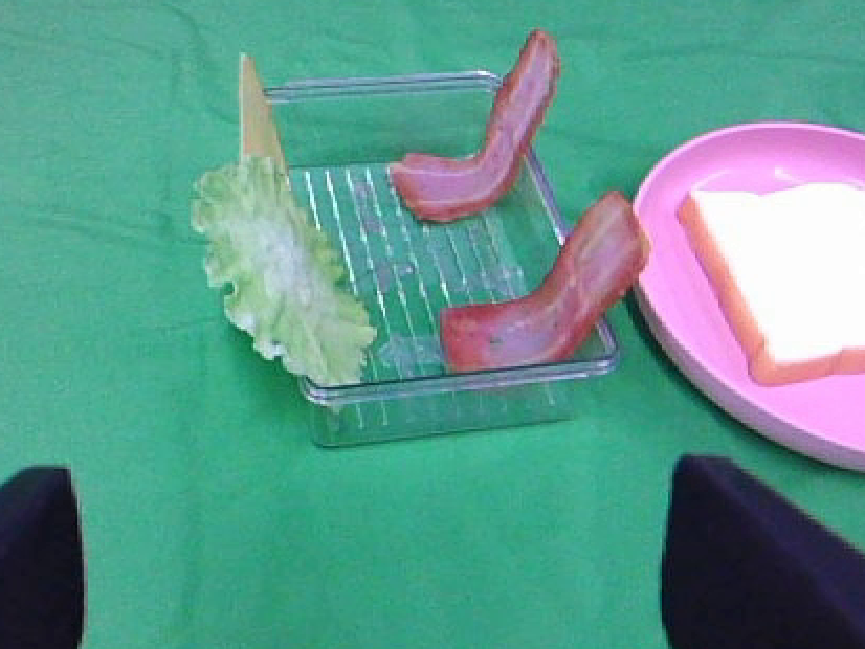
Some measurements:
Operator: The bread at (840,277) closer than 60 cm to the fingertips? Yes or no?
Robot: yes
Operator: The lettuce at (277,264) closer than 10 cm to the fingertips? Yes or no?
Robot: no
